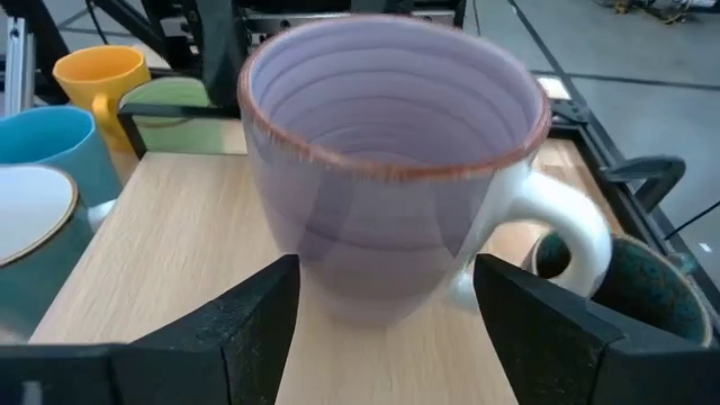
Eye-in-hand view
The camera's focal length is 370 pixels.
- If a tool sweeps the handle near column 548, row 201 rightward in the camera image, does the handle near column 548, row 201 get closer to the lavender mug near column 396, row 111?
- No
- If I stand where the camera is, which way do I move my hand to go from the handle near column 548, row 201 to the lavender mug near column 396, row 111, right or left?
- Left
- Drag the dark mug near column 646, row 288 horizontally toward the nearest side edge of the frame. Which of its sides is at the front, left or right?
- Right
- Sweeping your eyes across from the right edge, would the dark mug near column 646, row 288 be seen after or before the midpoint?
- Before
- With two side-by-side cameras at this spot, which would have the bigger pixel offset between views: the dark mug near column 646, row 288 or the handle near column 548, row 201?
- The handle
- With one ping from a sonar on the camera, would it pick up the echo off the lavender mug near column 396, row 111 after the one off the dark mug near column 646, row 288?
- No
